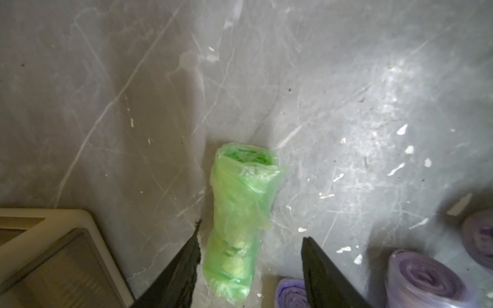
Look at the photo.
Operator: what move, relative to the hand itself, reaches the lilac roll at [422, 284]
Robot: Right 109 millimetres; down 31 millimetres; back 2 millimetres.
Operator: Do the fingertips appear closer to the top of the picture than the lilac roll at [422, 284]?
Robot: Yes.
